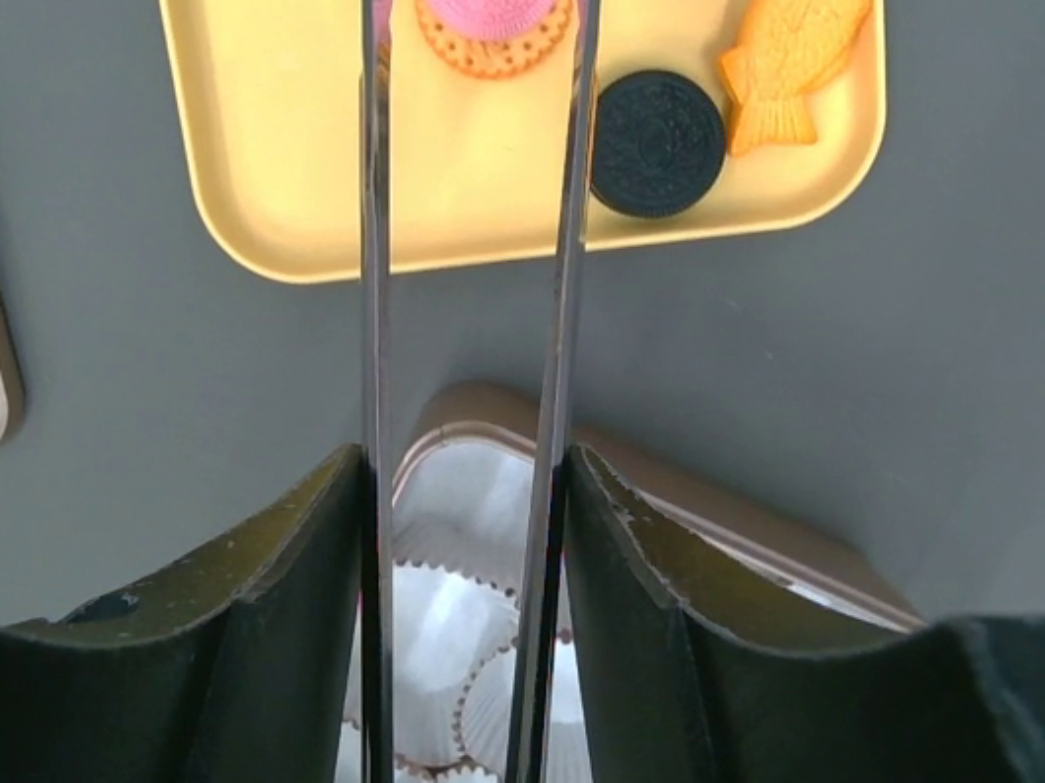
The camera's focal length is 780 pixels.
**Question:** With x growing to the right, is centre_x minus the fish-shaped orange cookie at pixel 809,10's x less than zero?
**Answer:** yes

**Question:** Does the fish-shaped orange cookie at pixel 809,10 lie within pixel columns width / 2 to width?
**Answer:** yes

